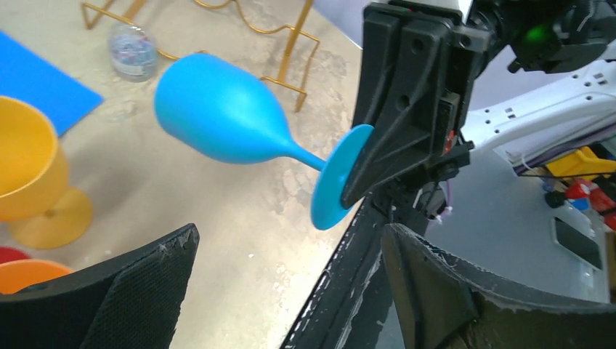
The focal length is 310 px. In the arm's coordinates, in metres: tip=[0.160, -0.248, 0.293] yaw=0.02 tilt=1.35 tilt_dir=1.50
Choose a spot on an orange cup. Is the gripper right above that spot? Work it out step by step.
Orange cup: at (24, 273)
Going straight down, the gripper lands at: (218, 302)
Gap right in the picture ≈ -0.142 m
Gap up in the picture ≈ -0.008 m, after correcting for the viewing angle (in raw pixels, the point is above the landing spot)
Picture right, in the arm's axes = (cos(yaw), sin(yaw)) = (cos(0.02), sin(0.02)) = (1.000, 0.020)
Picture up, in the arm's axes = (-sin(yaw), cos(yaw)) = (-0.020, 1.000)
Move = gap right * picture right + gap up * picture up = -0.142 * (1.000, 0.020) + (-0.008) * (-0.020, 1.000) = (-0.142, -0.011) m
Goal = tip + move = (0.160, -0.248) + (-0.142, -0.011) = (0.018, -0.259) m
Distance to move = sqrt((-0.142)^2 + (-0.011)^2) = 0.142 m
Lined up (within 0.02 m)? 0.142 >= 0.02, so no
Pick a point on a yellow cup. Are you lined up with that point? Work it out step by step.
Yellow cup: at (43, 209)
Going straight down, the gripper lands at: (218, 302)
Gap right in the picture ≈ -0.164 m
Gap up in the picture ≈ 0.051 m
Picture right, in the arm's axes = (cos(yaw), sin(yaw)) = (cos(0.02), sin(0.02)) = (1.000, 0.020)
Picture up, in the arm's axes = (-sin(yaw), cos(yaw)) = (-0.020, 1.000)
Move = gap right * picture right + gap up * picture up = -0.164 * (1.000, 0.020) + 0.051 * (-0.020, 1.000) = (-0.165, 0.048) m
Goal = tip + move = (0.160, -0.248) + (-0.165, 0.048) = (-0.005, -0.200) m
Distance to move = sqrt((-0.165)^2 + 0.048^2) = 0.172 m
Lined up (within 0.02 m)? 0.172 >= 0.02, so no
